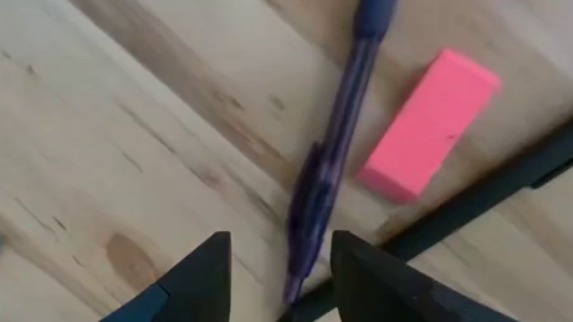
alignment move for the purple pen at (x=338, y=129)?
Options: left: 20 mm, up: 23 mm | left: 20 mm, down: 23 mm | right: 20 mm, up: 23 mm | right: 20 mm, down: 23 mm
Answer: right: 20 mm, up: 23 mm
How far the fingers are from the black pen at (x=513, y=178)?
Options: 82 mm | 20 mm | 41 mm
Answer: 82 mm
How far across, left or right, is the pink eraser at (x=429, y=122) from the jaws?
Options: left: 49 mm | right: 49 mm
Answer: right: 49 mm
How far must the end effector move forward until its tips are level with the pink eraser at (x=429, y=122)?
Options: 71 mm | 34 mm | 314 mm | 149 mm
Answer: 34 mm
Compute the distance along the gripper's forward axis from the finger tips to the purple pen at (x=338, y=129).
Options: 21 mm | 67 mm | 118 mm | 38 mm
Answer: 38 mm
